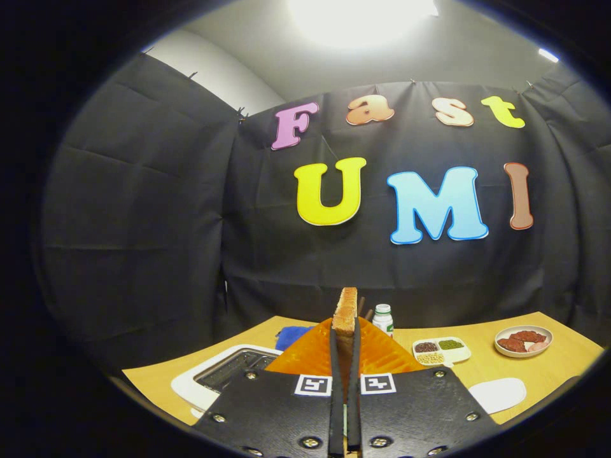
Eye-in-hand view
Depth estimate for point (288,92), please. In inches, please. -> ~74.2 in
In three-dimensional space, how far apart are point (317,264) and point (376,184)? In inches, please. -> ~17.3 in
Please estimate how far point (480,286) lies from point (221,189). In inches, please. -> ~53.5 in
